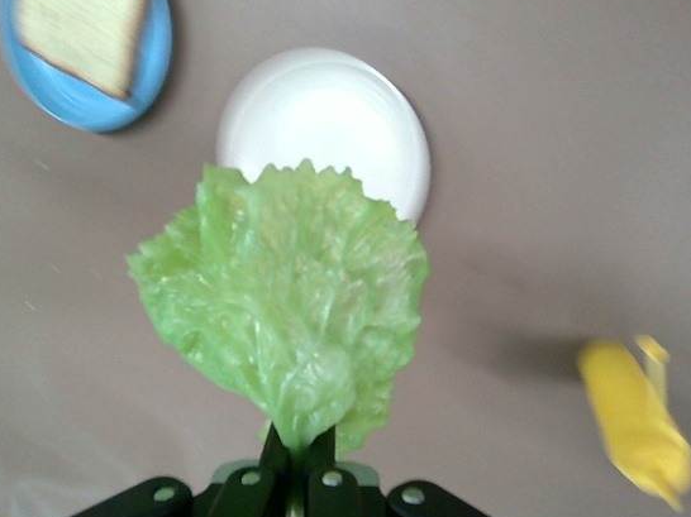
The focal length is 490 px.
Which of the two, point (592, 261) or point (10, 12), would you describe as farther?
point (10, 12)

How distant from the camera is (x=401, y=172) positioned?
1.452 ft

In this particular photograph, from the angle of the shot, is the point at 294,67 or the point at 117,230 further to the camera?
the point at 117,230

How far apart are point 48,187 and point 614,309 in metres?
0.62

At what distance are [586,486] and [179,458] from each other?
1.600 ft

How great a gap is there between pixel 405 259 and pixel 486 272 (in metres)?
0.34

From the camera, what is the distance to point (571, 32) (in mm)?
393

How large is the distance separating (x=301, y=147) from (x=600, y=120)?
261 mm

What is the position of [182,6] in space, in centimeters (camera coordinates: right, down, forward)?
(-15.8, -24.5, 47.3)

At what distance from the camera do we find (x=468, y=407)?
0.51 meters

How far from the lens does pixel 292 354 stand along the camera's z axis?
134mm

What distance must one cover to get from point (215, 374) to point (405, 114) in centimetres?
33.5

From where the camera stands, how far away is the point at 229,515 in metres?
0.10

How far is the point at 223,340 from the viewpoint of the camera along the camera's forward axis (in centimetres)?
13.7

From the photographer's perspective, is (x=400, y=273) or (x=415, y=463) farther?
(x=415, y=463)

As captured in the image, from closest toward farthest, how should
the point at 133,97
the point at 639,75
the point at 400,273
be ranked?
the point at 400,273 → the point at 639,75 → the point at 133,97

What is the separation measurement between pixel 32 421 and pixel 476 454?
24.44 inches

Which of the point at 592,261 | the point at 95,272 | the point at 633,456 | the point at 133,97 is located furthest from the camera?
the point at 95,272

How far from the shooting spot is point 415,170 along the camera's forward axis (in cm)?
43.9

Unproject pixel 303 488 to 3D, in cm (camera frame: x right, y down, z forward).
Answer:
(-1.2, 6.3, 13.2)

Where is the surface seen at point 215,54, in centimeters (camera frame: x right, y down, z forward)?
(-12.7, -19.9, 47.7)

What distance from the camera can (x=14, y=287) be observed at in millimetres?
634

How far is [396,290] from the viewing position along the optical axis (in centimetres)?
14.2
